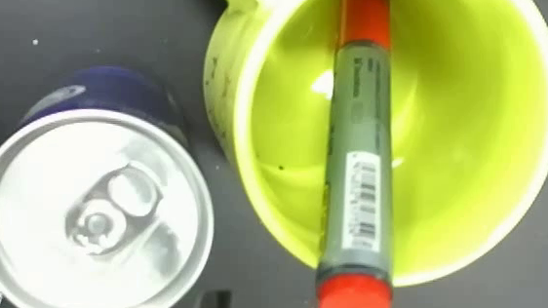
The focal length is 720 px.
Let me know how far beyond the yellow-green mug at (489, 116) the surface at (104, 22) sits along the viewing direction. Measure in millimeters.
45 mm.
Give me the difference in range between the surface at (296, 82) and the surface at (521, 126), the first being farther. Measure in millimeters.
66 mm.
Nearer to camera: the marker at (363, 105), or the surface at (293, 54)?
The marker at (363, 105).
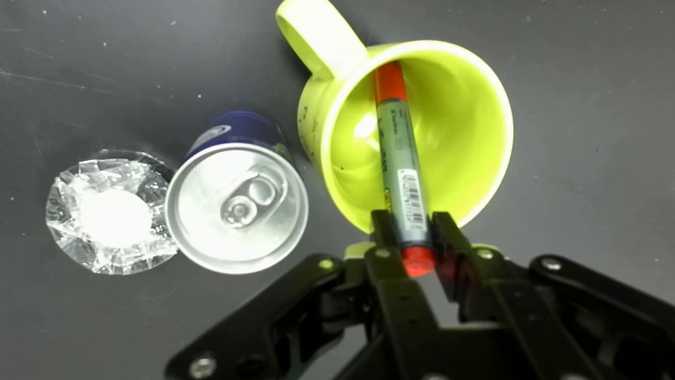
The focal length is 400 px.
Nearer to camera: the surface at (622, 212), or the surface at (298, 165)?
The surface at (298, 165).
